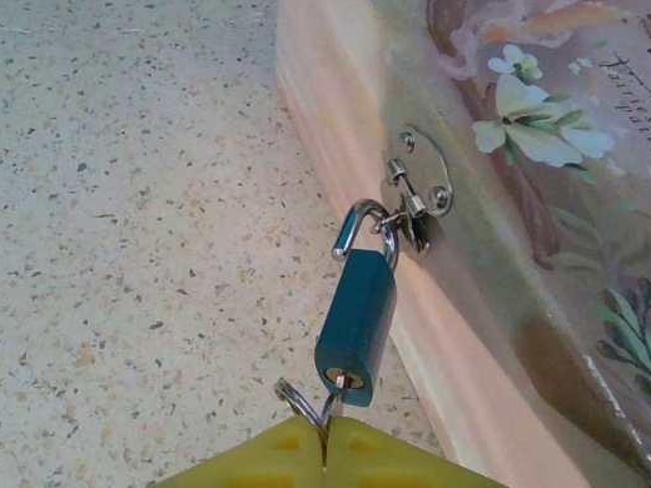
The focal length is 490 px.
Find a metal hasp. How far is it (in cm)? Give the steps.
Location: (415, 188)
Edges: (402, 130), (429, 238)
Size in the image = sqrt((429 - 402)^2 + (238 - 130)^2) = 111 px
Actual size: about 2.7 cm
Distance from the camera = focal length * actual size / size in the image = 490 * 2.7 / 111 = 11.9 cm
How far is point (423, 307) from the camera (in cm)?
13.7
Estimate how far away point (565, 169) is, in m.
0.101
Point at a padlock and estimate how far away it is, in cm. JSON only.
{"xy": [348, 350], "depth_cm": 9.6}
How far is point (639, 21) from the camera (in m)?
0.128
